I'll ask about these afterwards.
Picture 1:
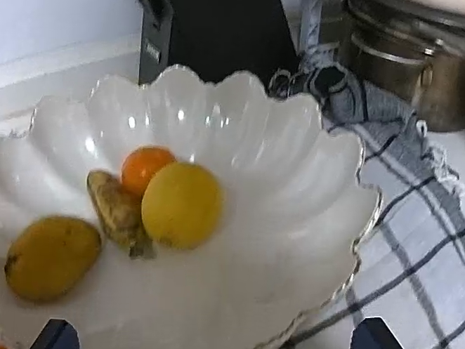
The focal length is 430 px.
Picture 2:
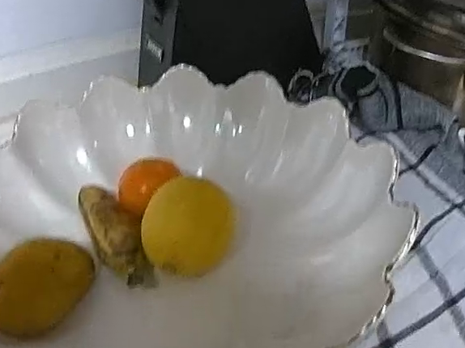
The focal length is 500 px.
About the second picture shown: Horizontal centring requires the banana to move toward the right.
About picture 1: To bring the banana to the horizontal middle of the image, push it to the right.
